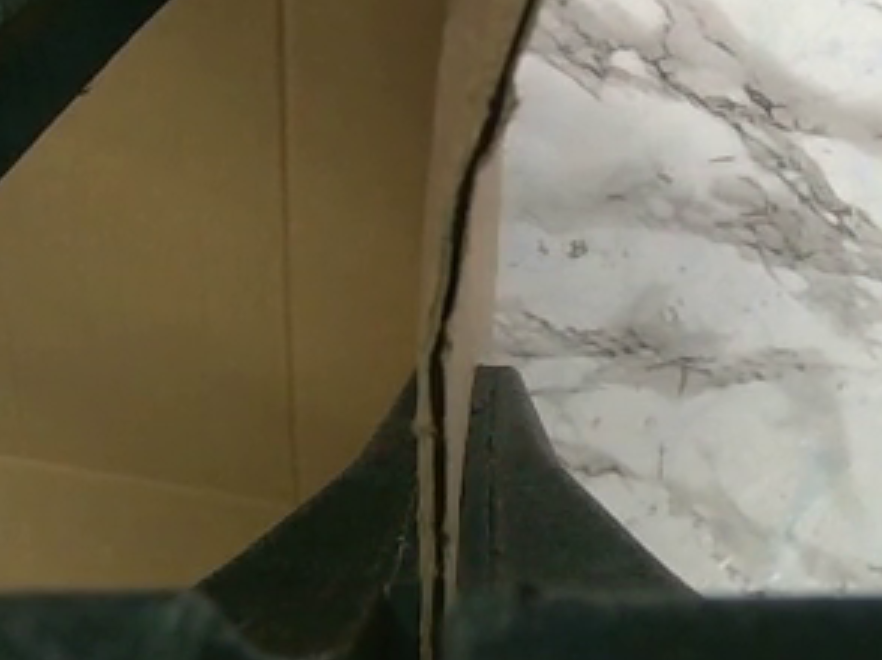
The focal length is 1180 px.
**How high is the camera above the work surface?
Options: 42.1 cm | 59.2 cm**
42.1 cm

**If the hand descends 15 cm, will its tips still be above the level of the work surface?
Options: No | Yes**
Yes

